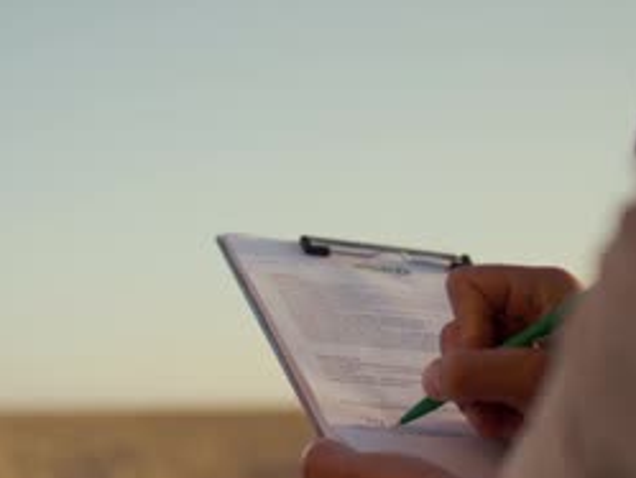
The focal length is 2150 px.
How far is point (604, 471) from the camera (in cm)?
93.0
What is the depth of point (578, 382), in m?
0.937
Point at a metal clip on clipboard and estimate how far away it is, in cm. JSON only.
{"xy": [376, 251], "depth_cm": 160.7}
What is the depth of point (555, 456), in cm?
95.4
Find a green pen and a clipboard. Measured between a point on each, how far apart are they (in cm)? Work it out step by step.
Green pen: at (509, 343), depth ≈ 136.3 cm
Clipboard: at (361, 341), depth ≈ 146.5 cm
Offset in the image plane ≈ 7.9 cm
Depth offset = 146.5 − 136.3 = 10.2 cm
Total distance = √(offset in the image plane² + depth offset²) = √(7.9² + 10.2²) = 12.9 cm
